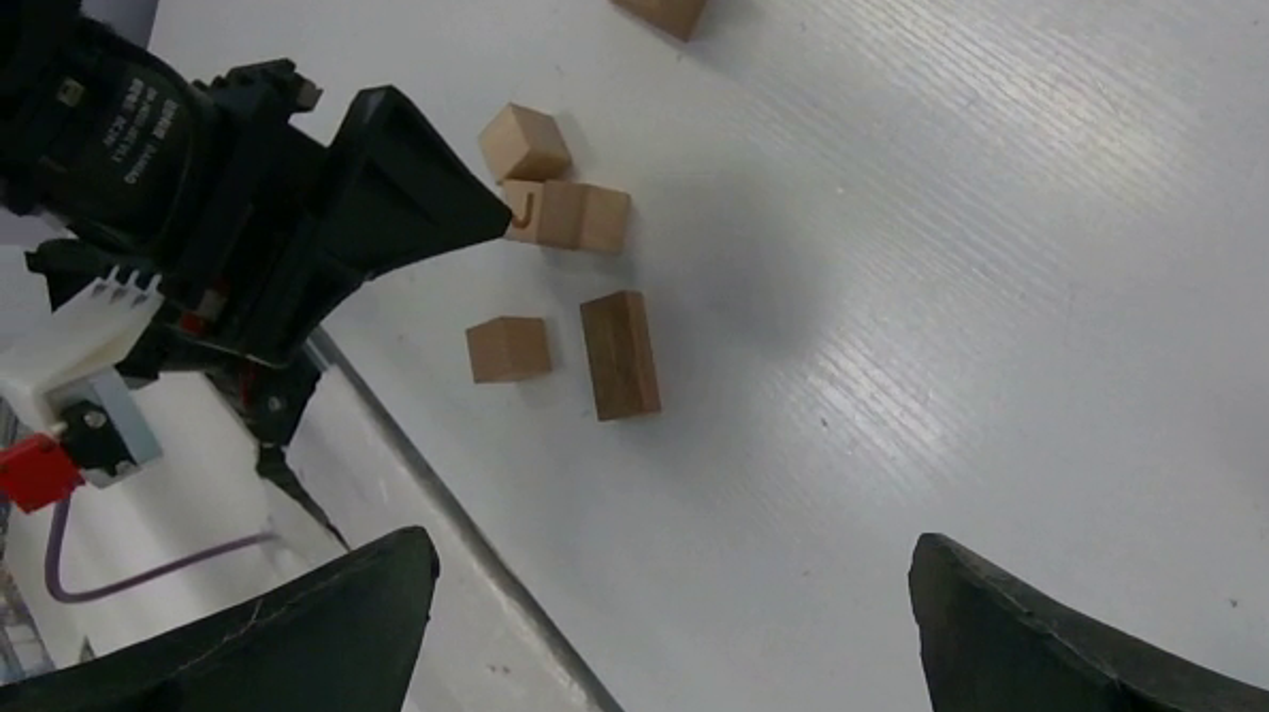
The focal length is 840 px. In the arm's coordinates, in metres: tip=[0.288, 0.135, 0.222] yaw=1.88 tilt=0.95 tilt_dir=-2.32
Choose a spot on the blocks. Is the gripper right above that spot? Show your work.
Blocks: at (564, 214)
Where the gripper would land: (1002, 452)
Offset right in the image ≈ -0.197 m
Offset up in the image ≈ 0.105 m
Image right, in the arm's axes = (cos(yaw), sin(yaw)) = (cos(1.88), sin(1.88)) = (-0.304, 0.953)
Image up, in the arm's axes = (-sin(yaw), cos(yaw)) = (-0.953, -0.304)
Move = offset right × image right + offset up × image up = -0.197 × (-0.304, 0.953) + 0.105 × (-0.953, -0.304) = (-0.040, -0.220) m
Goal = tip + move = (0.288, 0.135) + (-0.040, -0.220) = (0.248, -0.085) m
Distance to move = √((-0.040)² + (-0.220)²) = 0.224 m
Lined up (within 0.02 m)? 0.224 ≥ 0.02, so no
